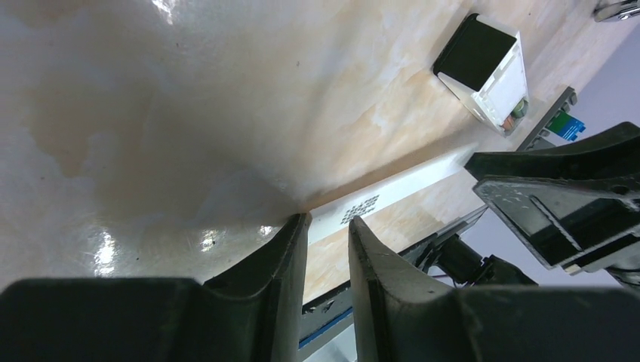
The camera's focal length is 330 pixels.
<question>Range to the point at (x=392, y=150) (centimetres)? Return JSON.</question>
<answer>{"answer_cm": 17.4}</answer>
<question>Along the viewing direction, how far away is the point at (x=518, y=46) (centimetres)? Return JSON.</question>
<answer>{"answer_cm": 13.4}</answer>
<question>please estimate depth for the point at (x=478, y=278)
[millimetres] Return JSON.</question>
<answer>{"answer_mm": 521}</answer>
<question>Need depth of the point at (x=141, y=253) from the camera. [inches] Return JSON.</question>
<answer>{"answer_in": 3.8}</answer>
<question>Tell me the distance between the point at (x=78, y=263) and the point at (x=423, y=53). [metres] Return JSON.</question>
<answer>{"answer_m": 0.136}</answer>
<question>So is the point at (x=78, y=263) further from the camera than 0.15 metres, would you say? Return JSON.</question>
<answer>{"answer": false}</answer>
